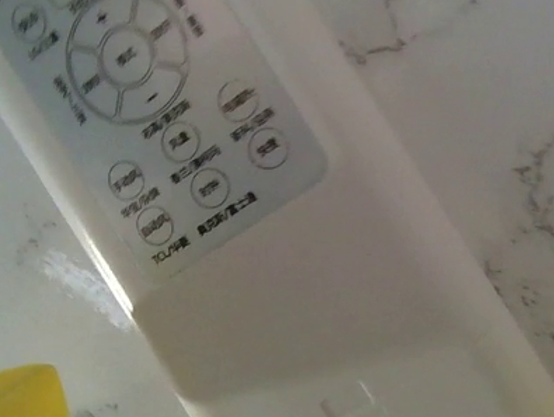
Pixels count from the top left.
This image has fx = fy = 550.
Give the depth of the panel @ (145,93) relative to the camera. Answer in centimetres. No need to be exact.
Approx. 9 cm
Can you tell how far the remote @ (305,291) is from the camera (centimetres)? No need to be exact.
Approx. 8 cm
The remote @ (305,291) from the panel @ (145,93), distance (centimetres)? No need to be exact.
Approx. 4 cm
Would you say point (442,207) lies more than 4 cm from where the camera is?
Yes
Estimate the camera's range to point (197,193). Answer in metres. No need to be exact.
Approx. 0.09 m
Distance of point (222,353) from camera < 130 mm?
Yes
